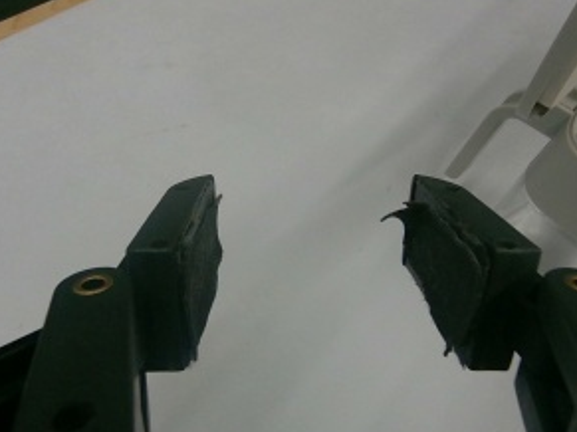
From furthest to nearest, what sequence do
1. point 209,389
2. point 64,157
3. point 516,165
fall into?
point 516,165, point 64,157, point 209,389

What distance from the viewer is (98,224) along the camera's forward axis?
0.868ft

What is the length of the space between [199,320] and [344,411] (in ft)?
0.521

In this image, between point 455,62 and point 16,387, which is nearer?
point 16,387

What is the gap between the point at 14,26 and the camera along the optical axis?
36.6 centimetres

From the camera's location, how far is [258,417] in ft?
0.696

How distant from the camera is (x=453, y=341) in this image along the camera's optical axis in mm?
87

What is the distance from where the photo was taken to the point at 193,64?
357 mm

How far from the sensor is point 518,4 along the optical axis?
1.505 ft

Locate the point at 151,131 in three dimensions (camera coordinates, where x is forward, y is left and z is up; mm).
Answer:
(311, 100, 61)

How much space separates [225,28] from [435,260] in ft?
1.167

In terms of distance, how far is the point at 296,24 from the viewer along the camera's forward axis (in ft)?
1.316

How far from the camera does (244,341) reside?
23.2 cm

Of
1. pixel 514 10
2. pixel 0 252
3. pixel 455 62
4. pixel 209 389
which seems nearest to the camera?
pixel 209 389

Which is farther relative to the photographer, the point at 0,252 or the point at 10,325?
the point at 0,252

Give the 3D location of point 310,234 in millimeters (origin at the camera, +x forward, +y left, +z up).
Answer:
(274, -14, -12)

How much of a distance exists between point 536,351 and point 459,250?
0.022 metres

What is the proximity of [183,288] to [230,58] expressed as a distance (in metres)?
0.324

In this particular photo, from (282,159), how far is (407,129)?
0.341 feet

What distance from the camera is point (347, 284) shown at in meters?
0.257

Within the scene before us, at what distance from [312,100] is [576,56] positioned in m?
0.193

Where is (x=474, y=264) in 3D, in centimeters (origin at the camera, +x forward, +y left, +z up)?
(7.9, -3.4, -0.9)
